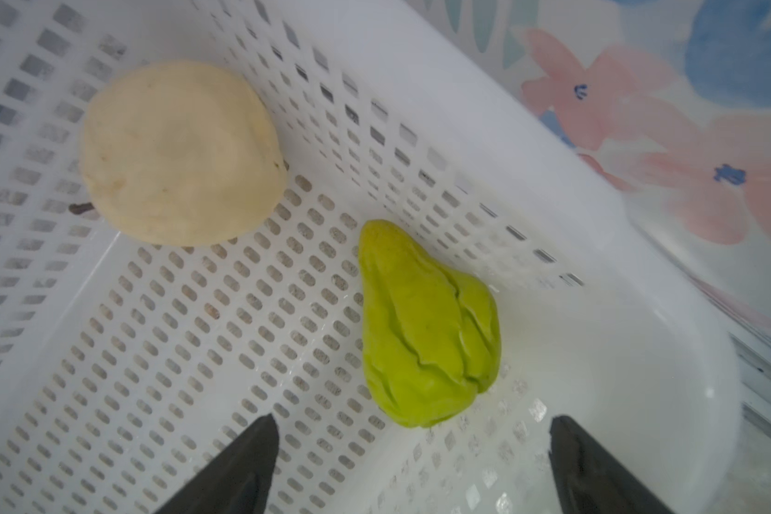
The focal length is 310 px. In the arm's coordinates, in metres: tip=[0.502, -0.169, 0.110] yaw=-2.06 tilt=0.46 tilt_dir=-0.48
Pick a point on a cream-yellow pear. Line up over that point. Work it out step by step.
Cream-yellow pear: at (181, 151)
Where the gripper would land: (420, 396)
Gap right in the picture ≈ -0.092 m
Gap up in the picture ≈ 0.087 m
Picture right, in the arm's axes = (cos(yaw), sin(yaw)) = (cos(-2.06), sin(-2.06)) = (-0.470, -0.883)
Picture up, in the arm's axes = (-sin(yaw), cos(yaw)) = (0.883, -0.470)
Move = gap right * picture right + gap up * picture up = -0.092 * (-0.470, -0.883) + 0.087 * (0.883, -0.470) = (0.120, 0.040) m
Goal = tip + move = (0.502, -0.169) + (0.120, 0.040) = (0.622, -0.129) m
Length of the move = sqrt(0.120^2 + 0.040^2) = 0.126 m
Lined up before moving (within 0.02 m)? 0.126 >= 0.02, so no
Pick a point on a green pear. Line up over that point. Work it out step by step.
Green pear: at (426, 325)
Where the gripper would land: (420, 396)
Gap right in the picture ≈ 0.002 m
Gap up in the picture ≈ 0.025 m
Picture right, in the arm's axes = (cos(yaw), sin(yaw)) = (cos(-2.06), sin(-2.06)) = (-0.470, -0.883)
Picture up, in the arm's axes = (-sin(yaw), cos(yaw)) = (0.883, -0.470)
Move = gap right * picture right + gap up * picture up = 0.002 * (-0.470, -0.883) + 0.025 * (0.883, -0.470) = (0.021, -0.014) m
Goal = tip + move = (0.502, -0.169) + (0.021, -0.014) = (0.523, -0.183) m
Length of the move = sqrt(0.021^2 + (-0.014)^2) = 0.025 m
Lined up before moving (within 0.02 m)? 0.025 >= 0.02, so no
